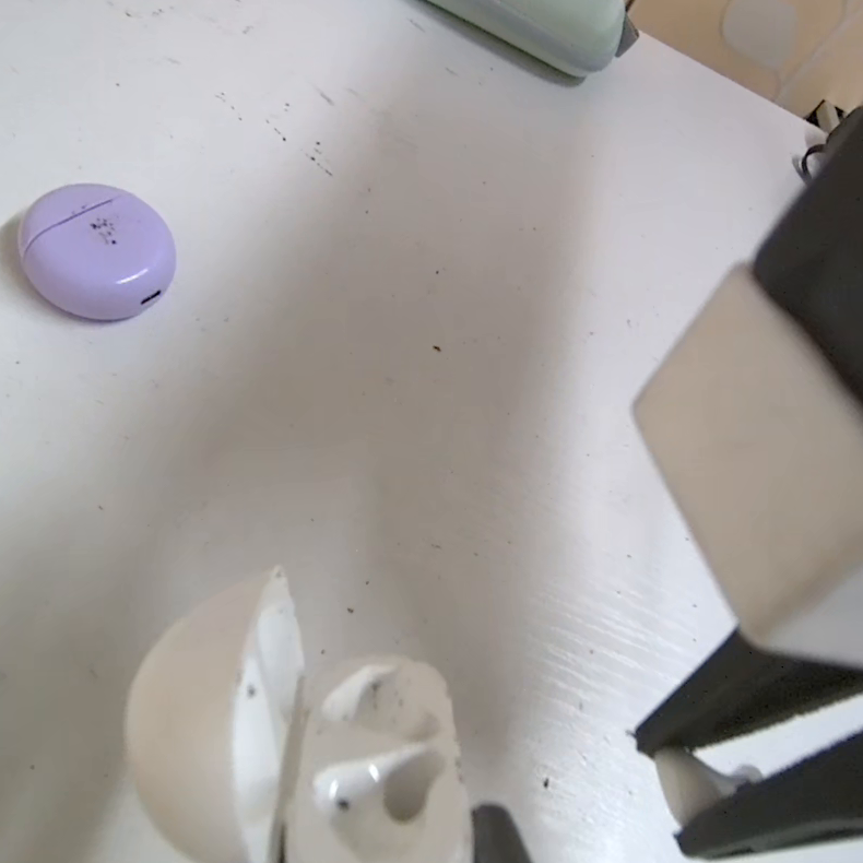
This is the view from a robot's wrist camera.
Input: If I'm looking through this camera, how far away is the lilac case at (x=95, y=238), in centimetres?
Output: Its depth is about 23.9 cm.
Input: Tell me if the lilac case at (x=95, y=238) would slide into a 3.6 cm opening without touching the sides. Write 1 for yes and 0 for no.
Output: 0
